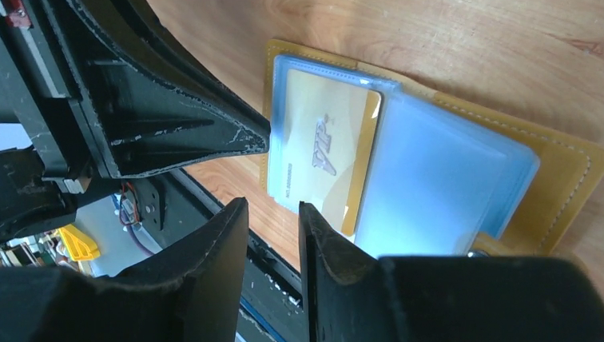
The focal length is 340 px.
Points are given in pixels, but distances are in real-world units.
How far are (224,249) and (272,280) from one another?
0.204m

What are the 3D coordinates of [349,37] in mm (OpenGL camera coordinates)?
(23, 63, -163)

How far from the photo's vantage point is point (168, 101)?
0.523 ft

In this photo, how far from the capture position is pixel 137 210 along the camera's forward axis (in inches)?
16.13

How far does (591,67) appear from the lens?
114 mm

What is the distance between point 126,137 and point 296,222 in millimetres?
125

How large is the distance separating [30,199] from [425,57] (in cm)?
36.0

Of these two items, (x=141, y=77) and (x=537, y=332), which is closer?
(x=537, y=332)

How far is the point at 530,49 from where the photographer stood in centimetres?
12.2

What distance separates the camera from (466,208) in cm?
13.1

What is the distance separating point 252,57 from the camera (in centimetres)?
20.9

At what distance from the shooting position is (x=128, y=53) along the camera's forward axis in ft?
0.431

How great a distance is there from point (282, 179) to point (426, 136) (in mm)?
100

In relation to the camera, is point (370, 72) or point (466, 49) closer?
point (466, 49)

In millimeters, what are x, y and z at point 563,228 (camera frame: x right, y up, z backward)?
(100, -22, -135)

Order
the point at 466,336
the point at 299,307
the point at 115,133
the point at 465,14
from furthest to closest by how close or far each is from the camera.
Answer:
the point at 299,307 > the point at 115,133 > the point at 465,14 > the point at 466,336

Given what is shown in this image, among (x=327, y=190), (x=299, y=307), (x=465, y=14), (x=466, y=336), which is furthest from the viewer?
(x=299, y=307)

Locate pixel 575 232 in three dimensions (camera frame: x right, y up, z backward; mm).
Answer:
(104, -23, -134)

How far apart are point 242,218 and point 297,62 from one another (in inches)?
3.43

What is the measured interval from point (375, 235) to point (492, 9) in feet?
0.350

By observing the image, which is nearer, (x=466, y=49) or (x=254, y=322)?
(x=466, y=49)

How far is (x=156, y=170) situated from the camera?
0.574ft

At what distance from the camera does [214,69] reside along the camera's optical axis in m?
0.235
